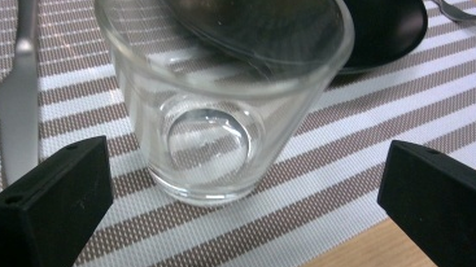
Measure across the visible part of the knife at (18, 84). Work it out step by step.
Actual span ~ 1.9 cm
Edges: (0, 84), (36, 84)
Span in pixels = 36 - 0 = 36 px
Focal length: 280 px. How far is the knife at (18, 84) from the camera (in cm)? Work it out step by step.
Distance from the camera = focal length * actual span / span in pixels = 280 * 1.9 / 36 = 14.8 cm
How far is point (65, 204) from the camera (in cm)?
6.8
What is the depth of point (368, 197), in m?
0.147
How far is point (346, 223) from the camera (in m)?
0.138
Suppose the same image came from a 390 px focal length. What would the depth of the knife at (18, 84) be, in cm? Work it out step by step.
Distance from the camera = focal length * actual span / span in pixels = 390 * 1.9 / 36 = 20.6 cm
